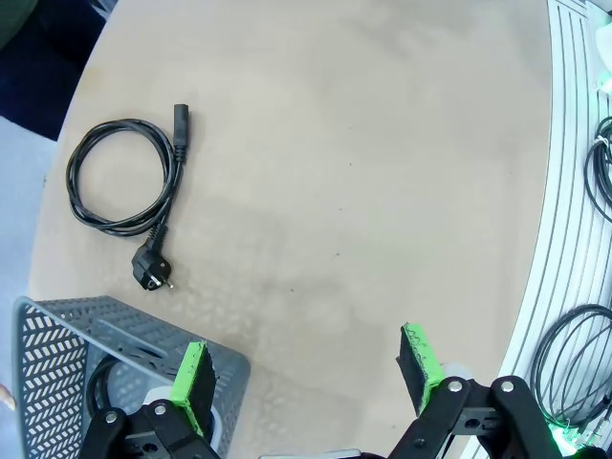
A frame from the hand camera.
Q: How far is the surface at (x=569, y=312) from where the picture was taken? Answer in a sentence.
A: The surface at (x=569, y=312) appears at a camera distance of 459mm.
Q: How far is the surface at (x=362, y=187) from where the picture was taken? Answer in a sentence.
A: The surface at (x=362, y=187) appears at a camera distance of 332mm.
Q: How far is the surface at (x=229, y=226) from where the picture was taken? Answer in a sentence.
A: The surface at (x=229, y=226) appears at a camera distance of 340mm.
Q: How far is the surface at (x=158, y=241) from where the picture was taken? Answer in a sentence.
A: The surface at (x=158, y=241) appears at a camera distance of 334mm.
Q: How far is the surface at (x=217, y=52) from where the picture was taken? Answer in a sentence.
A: The surface at (x=217, y=52) appears at a camera distance of 339mm.
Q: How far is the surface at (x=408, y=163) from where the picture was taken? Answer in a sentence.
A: The surface at (x=408, y=163) appears at a camera distance of 329mm.
